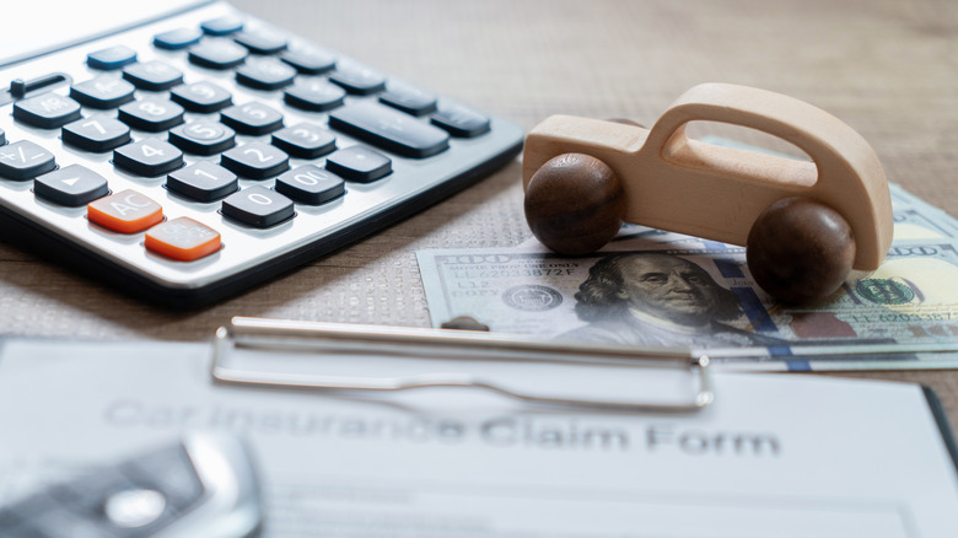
the black calculator key seen at 389,129 actual length (mm): 38
d(the black calculator key seen at 389,129, the metal clipboard clip seen at 446,354) (mm): 104
the metal clipboard clip seen at 446,354 estimated length (mm): 121
farthest of the black calculator key seen at 389,129 and the orange calculator key seen at 125,211: black calculator key
the metal clipboard clip seen at 446,354 depth from viewpoint (mm): 330
